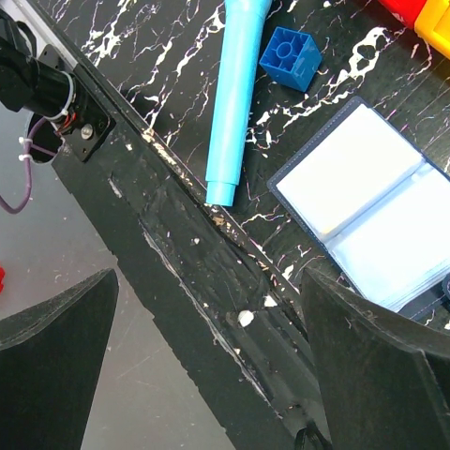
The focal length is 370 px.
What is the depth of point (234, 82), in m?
0.33
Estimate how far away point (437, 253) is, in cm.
25.6
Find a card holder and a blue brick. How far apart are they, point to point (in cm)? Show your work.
Card holder: at (391, 219), depth ≈ 27.3 cm
Blue brick: at (291, 60), depth ≈ 29.6 cm
Difference in the image plane ≈ 14.7 cm
Depth difference = 29.6 − 27.3 = 2.3 cm
Straight-line distance = √(difference in the image plane² + depth difference²) = √(14.7² + 2.3²) = 14.9 cm
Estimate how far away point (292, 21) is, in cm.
33.7
